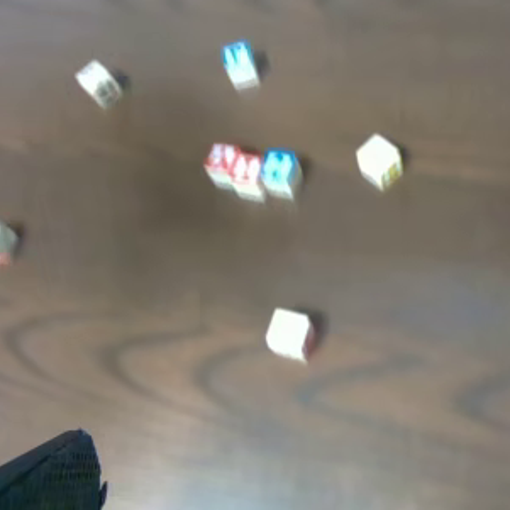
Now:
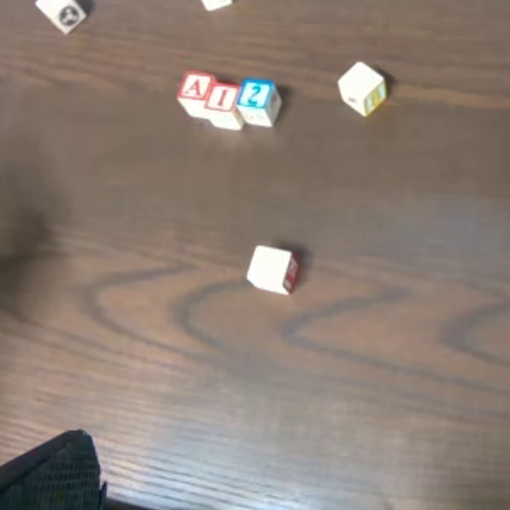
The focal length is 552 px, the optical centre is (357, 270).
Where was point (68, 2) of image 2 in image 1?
[106, 77]
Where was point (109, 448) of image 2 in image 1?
[125, 507]
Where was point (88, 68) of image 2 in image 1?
[121, 138]
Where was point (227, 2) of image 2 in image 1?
[254, 80]
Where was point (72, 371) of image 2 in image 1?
[92, 431]
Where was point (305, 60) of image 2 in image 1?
[325, 133]
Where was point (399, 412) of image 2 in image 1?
[412, 479]
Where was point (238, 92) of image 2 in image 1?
[261, 162]
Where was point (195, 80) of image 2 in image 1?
[221, 150]
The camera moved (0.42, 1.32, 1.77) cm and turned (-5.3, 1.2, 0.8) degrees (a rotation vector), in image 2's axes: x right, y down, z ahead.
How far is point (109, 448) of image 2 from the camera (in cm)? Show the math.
In image 1: (125, 507)
Lens distortion: small
Corrected for the turn = (125, 507) rotated by (5.3, -1.2, -0.8) degrees = (123, 454)
Disparity in x = 123 − 109 = 14 px
Pixels from centre = 123 − 357 = -234 px
Depth = (focal length × move right − pixels from centre × move ahead) ÷ disparity = (552 × 0.42 − (-234) × 1.77) ÷ 14 = (231.84 − (-414.18)) ÷ 14 = 646.02 ÷ 14 = 46.1 cm
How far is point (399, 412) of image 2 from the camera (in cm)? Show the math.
In image 1: (412, 479)
Lens distortion: small
Corrected for the turn = (412, 479) rotated by (5.3, -1.2, -0.8) degrees = (401, 421)
Disparity in y = 421 − 412 = 9 px, too small to triangulate
Depth by eye ≈ 43.0 cm
